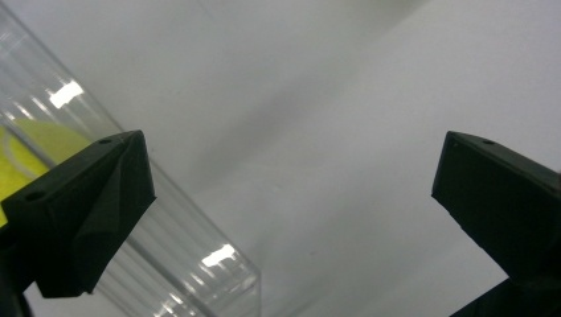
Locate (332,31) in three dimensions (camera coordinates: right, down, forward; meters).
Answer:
(0.032, -0.079, 0.176)

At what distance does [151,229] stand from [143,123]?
0.072 m

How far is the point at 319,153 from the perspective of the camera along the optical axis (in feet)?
0.627

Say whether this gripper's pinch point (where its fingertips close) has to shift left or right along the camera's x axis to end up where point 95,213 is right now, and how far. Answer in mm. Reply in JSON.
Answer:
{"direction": "left", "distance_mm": 47}

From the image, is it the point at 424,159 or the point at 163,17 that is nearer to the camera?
the point at 163,17

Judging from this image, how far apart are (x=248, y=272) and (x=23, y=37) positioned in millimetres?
202

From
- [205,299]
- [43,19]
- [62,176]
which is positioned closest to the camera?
[62,176]

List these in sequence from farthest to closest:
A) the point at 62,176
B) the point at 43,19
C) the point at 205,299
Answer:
the point at 205,299 → the point at 43,19 → the point at 62,176

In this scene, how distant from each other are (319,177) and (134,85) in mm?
131

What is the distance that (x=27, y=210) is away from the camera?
0.171 feet

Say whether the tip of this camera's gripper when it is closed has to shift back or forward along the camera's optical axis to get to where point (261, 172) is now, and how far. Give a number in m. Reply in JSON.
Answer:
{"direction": "forward", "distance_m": 0.084}

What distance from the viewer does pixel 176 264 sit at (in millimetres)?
202

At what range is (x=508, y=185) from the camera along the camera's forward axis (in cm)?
6.8

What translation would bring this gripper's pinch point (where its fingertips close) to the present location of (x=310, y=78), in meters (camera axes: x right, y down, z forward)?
(0.014, -0.046, 0.073)

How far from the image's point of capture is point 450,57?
0.183 metres

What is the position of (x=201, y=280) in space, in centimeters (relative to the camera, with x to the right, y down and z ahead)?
(-5.7, 8.8, 20.5)

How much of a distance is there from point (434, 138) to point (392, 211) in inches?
2.29

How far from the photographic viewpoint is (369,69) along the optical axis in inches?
7.15

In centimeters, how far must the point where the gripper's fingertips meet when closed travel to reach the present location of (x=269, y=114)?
8.1

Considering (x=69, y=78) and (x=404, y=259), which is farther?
(x=404, y=259)

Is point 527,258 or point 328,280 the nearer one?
point 527,258

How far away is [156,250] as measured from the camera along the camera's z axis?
19.9 centimetres

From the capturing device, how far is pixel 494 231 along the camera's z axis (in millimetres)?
74

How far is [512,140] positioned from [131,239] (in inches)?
10.67

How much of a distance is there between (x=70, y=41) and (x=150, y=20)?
0.049 metres

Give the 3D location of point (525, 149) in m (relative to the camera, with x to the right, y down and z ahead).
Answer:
(0.171, -0.006, 0.198)

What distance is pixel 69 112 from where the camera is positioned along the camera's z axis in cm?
17.6
